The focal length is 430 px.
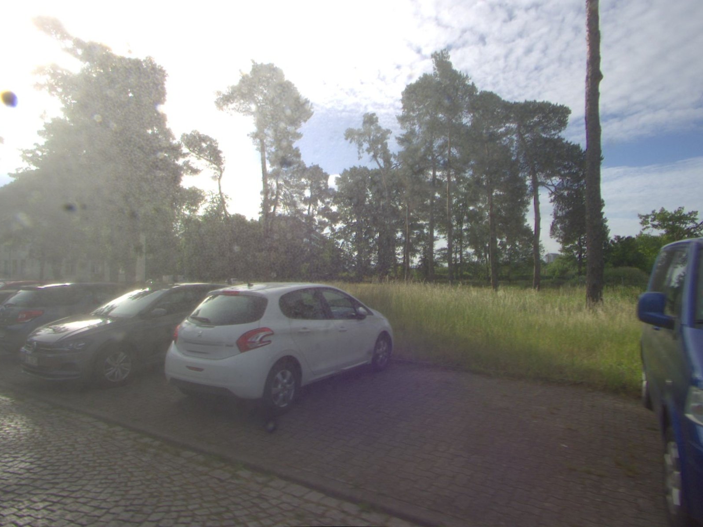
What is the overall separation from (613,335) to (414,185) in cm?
3791

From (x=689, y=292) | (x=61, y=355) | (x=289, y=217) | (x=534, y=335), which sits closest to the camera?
(x=689, y=292)

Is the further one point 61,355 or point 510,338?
point 510,338

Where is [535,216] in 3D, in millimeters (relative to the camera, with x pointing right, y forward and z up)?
(18408, 44109, 4553)

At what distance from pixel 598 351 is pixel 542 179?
4437cm

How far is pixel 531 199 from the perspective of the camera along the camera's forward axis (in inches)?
1665

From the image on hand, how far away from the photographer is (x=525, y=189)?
1679 inches

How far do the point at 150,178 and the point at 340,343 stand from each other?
61.2 ft

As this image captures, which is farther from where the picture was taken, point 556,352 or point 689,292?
point 556,352

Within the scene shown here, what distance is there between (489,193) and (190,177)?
34278 millimetres

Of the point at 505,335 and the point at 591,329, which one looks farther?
the point at 505,335

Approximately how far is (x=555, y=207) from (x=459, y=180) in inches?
507

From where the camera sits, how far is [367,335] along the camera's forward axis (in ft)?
22.0

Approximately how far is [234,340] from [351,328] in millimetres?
2008

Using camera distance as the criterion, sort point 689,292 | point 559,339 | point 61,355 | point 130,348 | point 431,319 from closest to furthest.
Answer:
point 689,292 < point 61,355 < point 130,348 < point 559,339 < point 431,319

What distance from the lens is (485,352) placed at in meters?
7.58

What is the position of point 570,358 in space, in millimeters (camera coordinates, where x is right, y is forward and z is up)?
(3853, 7757, -1620)

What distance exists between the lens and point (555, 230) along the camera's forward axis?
4479 cm

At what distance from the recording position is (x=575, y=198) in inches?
1691

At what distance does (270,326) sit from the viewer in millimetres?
4959

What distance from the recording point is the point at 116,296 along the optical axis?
7611 millimetres

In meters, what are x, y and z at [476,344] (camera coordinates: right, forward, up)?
(2.32, 8.08, -1.44)

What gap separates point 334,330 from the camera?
590 cm
